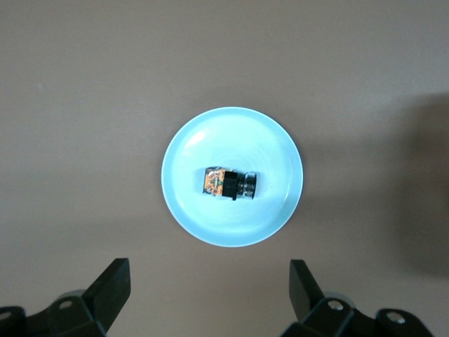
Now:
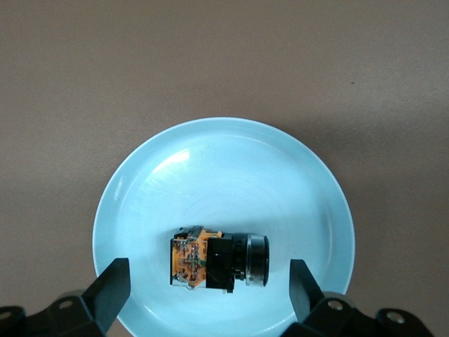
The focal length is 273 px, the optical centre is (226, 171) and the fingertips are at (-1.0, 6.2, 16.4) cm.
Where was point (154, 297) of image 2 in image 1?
[193, 200]
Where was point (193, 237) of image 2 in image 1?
[217, 169]
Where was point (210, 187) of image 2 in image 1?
[227, 145]
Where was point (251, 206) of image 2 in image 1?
[249, 157]
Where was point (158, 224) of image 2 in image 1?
[197, 163]
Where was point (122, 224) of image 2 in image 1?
[178, 162]
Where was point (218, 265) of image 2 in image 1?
[229, 185]
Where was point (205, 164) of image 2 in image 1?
[225, 133]
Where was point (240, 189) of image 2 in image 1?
[244, 148]
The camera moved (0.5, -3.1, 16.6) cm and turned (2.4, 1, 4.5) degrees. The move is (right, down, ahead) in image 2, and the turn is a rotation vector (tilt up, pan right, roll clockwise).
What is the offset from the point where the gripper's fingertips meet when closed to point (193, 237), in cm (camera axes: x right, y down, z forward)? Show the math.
Same point in image 1: (217, 169)
Lens distortion: small
Without the rotation = (217, 169) rotated by (-2.4, -1, -4.5) degrees = (213, 181)
Parallax in y = 181 - 237 = -56 px
Pixels from centre = 181 - 171 = 10 px
Depth = (focal length * move down - pixels from centre * move ahead) / parallax = (273 * (-3.1) - 10 * 16.6) / (-56) = (-846.3 - 166) / (-56) = -1012.3 / (-56) = 18.1 cm
Right of the camera = (x - centre x) * depth / focal length = (193 - 226) * 18.1 / 273 = -2.2 cm
Down from the camera = (y - centre y) * depth / focal length = (237 - 171) * 18.1 / 273 = 4.4 cm
From the fingertips = (right, down, depth) - fingertips = (-2.2, 4.4, 18.1) - (-1.0, 6.2, 16.4) = (-1.2, -1.8, 1.7) cm
Between the fingers? no
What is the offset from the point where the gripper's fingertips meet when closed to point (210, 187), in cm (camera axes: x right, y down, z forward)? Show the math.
Same point in image 1: (227, 145)
Lens distortion: small
Without the rotation = (227, 145) rotated by (-2.4, -1, -4.5) degrees = (221, 157)
Parallax in y = 157 - 187 = -30 px
Pixels from centre = 157 - 171 = -14 px
Depth = (focal length * move down - pixels from centre * move ahead) / parallax = (273 * (-3.1) - (-14) * 16.6) / (-30) = (-846.3 - (-232.4)) / (-30) = -613.9 / (-30) = 20.5 cm
Right of the camera = (x - centre x) * depth / focal length = (210 - 226) * 20.5 / 273 = -1.2 cm
Down from the camera = (y - centre y) * depth / focal length = (187 - 171) * 20.5 / 273 = 1.2 cm
From the fingertips = (right, down, depth) - fingertips = (-1.2, 1.2, 20.5) - (-1.0, 6.2, 16.4) = (-0.2, -5.0, 4.1) cm
Between the fingers? no
